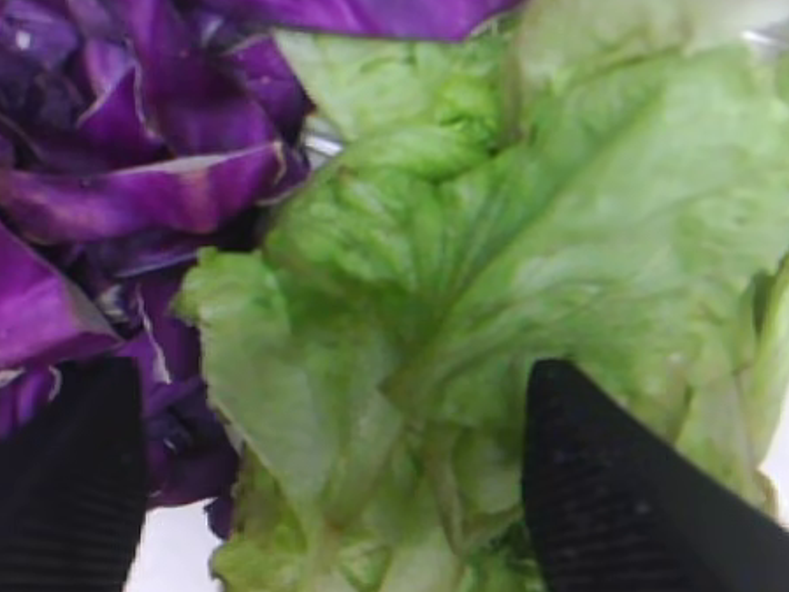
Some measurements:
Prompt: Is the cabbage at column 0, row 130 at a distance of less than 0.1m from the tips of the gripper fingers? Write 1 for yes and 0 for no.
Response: 1

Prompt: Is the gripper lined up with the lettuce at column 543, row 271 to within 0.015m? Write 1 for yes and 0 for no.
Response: 0

